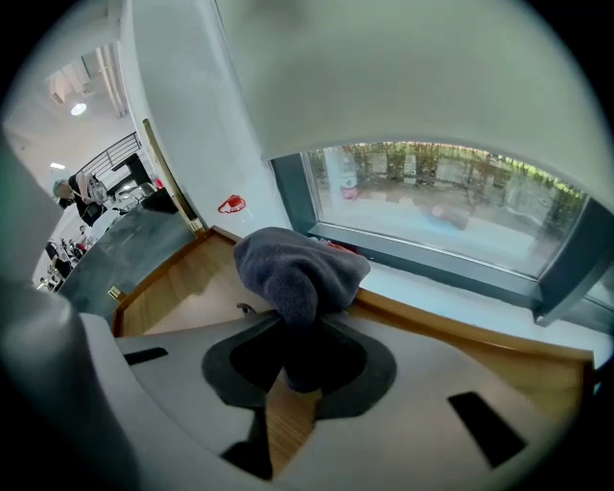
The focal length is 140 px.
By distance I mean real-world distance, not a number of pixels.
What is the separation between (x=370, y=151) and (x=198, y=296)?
693mm

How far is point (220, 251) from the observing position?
0.23 metres

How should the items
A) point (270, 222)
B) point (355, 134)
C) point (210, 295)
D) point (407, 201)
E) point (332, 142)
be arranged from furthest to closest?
point (407, 201) → point (270, 222) → point (332, 142) → point (355, 134) → point (210, 295)

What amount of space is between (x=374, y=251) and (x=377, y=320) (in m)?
0.37

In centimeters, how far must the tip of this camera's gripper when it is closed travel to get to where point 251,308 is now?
5.9

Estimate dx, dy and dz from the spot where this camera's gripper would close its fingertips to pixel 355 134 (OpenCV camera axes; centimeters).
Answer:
(8.7, -21.9, 8.4)

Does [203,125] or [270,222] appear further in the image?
[270,222]

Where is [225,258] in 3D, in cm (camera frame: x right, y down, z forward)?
(-12.5, 2.9, 21.1)

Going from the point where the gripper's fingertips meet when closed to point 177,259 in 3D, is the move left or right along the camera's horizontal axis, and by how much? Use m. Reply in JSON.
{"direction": "left", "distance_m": 0.248}

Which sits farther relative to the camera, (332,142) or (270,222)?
(270,222)

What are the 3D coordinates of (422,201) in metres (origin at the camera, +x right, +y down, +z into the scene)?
(0.480, -0.156, 0.481)

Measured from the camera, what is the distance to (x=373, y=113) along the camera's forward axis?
0.15 m

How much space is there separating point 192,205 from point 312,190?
40.3 cm

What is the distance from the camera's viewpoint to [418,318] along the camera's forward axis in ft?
0.27

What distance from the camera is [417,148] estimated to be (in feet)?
1.26

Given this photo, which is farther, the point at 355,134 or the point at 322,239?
the point at 322,239

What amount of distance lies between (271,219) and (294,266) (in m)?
0.39

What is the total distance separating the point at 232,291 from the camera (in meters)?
0.16

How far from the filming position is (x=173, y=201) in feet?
0.80

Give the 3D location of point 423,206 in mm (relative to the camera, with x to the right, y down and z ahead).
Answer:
(489, -138, 487)

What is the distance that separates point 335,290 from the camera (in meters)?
0.10

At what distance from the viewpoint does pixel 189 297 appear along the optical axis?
162 millimetres

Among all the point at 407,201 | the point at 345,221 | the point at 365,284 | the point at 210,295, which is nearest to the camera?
the point at 210,295

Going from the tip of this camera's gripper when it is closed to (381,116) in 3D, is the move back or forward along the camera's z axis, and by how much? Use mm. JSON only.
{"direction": "forward", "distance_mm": 45}

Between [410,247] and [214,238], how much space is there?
0.53 m

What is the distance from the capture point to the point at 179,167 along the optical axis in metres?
0.23

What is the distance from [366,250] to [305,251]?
1.292ft
